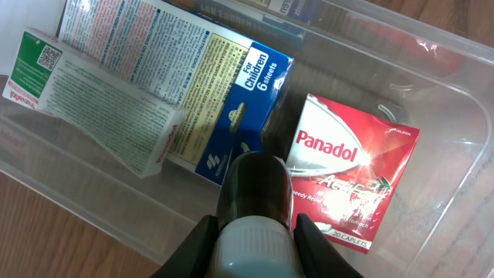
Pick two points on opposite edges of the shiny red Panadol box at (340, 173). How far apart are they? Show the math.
Actual span ~ 6.6 cm
Endpoints: (289, 157), (393, 191)
Apparent span = sqrt((393 - 289)**2 + (191 - 157)**2) = 109 px
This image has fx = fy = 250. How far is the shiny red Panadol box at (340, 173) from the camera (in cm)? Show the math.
Depth = focal length * actual span / apparent span = 250 * 6.6 / 109 = 15.1 cm
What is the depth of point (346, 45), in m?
0.180
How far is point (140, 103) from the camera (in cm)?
15.4
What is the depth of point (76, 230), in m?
0.243
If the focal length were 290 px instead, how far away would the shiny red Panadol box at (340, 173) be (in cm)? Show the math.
Depth = focal length * actual span / apparent span = 290 * 6.6 / 109 = 17.6 cm
